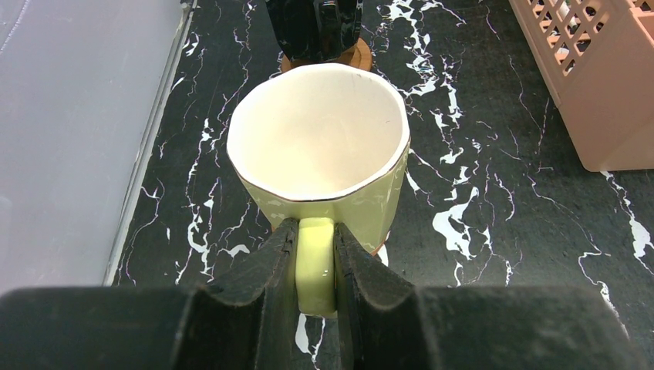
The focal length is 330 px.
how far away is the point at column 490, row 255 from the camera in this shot 23.3 cm
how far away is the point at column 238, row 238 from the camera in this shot 25.9 cm
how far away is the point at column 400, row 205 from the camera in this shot 25.7 cm
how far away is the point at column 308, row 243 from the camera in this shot 13.4 cm
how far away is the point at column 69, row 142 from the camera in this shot 27.1 cm
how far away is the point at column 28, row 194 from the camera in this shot 23.4 cm
